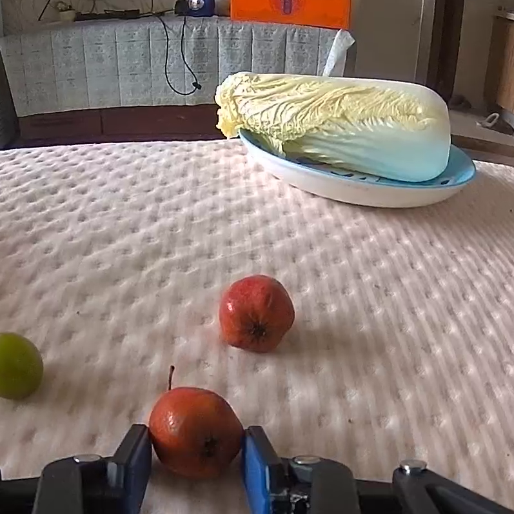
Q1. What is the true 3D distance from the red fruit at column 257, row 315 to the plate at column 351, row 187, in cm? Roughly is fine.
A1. 16

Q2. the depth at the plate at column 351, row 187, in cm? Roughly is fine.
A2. 31

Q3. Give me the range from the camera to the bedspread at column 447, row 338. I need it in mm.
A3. 222

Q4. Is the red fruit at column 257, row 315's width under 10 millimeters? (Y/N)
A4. N

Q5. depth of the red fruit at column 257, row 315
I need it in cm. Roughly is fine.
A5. 20

